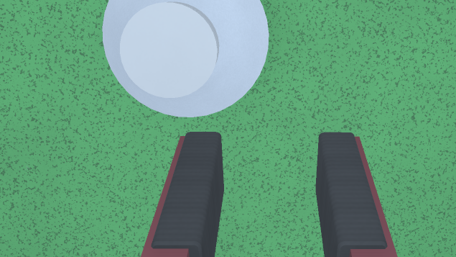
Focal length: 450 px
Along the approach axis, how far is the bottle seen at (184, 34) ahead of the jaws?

In the pointing direction, the distance still to close between the jaws and the bottle seen at (184, 34) is 2.9 cm.

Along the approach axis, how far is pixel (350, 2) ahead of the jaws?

In the pointing direction, the distance still to close between the jaws and pixel (350, 2) is 18.2 cm.

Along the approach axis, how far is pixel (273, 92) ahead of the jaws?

In the pointing direction, the distance still to close between the jaws and pixel (273, 92) is 16.3 cm.

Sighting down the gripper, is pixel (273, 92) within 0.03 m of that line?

No

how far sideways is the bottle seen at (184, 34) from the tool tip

The side-to-side move that centers the gripper on the bottle seen at (184, 34) is 2.6 cm left.

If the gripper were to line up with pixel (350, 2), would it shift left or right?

From the hand's current position, pixel (350, 2) is to the right.

